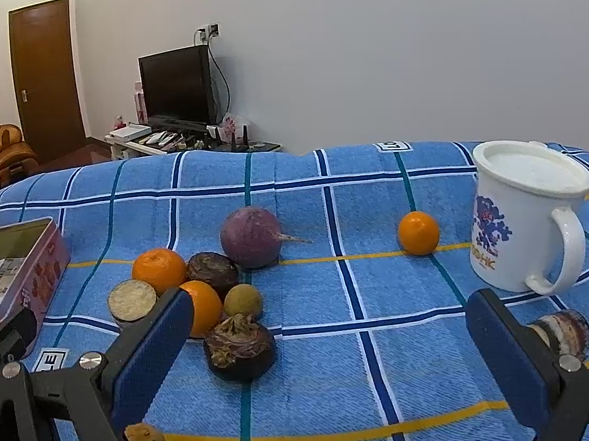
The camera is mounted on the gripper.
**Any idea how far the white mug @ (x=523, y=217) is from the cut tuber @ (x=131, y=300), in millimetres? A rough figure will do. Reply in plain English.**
The distance is about 270 millimetres.

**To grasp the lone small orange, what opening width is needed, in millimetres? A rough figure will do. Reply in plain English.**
37 millimetres, roughly.

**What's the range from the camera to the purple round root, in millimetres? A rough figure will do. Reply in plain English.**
Maybe 250 millimetres.

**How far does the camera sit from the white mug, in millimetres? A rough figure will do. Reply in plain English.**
That's 196 millimetres.

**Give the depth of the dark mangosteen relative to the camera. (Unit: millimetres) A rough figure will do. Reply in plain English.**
Roughly 170 millimetres from the viewpoint.

